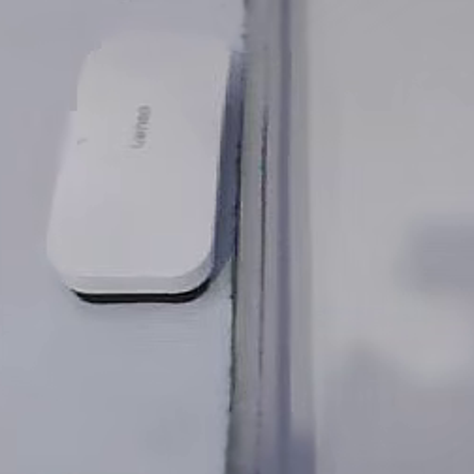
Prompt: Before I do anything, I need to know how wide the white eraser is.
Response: About 6.0 cm across.

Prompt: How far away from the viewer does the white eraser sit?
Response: Somewhere near 34.8 cm.

